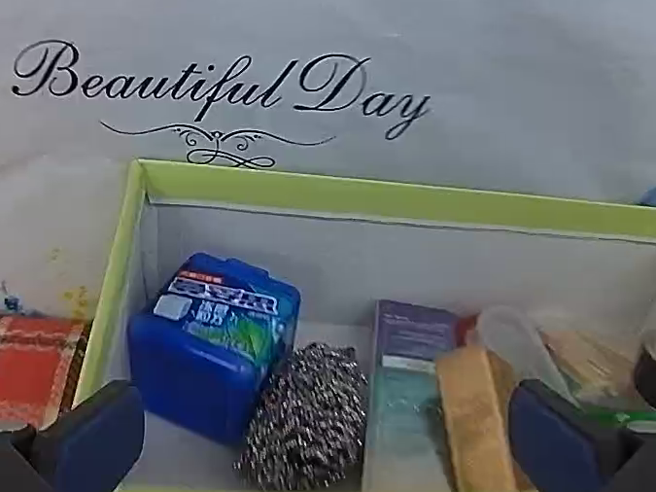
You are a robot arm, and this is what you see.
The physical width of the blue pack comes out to six centimetres.
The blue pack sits twenty-eight centimetres from the camera.
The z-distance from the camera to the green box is thirty-three centimetres.
